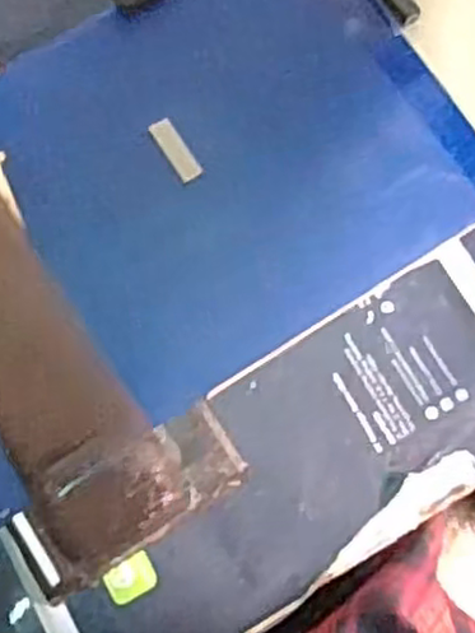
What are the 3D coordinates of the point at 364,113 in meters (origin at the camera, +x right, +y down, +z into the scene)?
(0.071, -0.114, 0.479)

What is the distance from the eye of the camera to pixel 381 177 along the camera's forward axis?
0.475 m

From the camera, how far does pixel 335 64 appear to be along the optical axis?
48.3 cm

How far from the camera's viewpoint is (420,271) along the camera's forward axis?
49.0cm

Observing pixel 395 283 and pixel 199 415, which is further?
pixel 395 283

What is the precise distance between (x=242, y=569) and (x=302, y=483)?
0.178 feet

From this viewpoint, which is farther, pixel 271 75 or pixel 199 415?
pixel 271 75

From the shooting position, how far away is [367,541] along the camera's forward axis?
1.513 ft

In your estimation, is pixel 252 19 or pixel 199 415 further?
pixel 252 19

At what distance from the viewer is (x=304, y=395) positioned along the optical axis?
18.57 inches

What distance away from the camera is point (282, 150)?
48.1 cm

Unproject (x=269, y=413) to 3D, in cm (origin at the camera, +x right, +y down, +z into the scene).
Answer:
(1.6, 5.1, 46.8)

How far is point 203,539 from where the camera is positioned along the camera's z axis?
17.57 inches

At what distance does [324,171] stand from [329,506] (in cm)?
18.0

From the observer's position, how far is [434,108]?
482mm

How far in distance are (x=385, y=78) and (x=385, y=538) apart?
0.817 feet

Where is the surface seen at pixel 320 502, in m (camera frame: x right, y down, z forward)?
(0.042, 0.096, 0.461)

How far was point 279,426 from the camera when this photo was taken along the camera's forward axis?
0.468 meters

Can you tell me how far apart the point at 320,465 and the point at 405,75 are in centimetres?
22.1

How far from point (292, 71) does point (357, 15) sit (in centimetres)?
5.0

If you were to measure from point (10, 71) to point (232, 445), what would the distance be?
0.234m
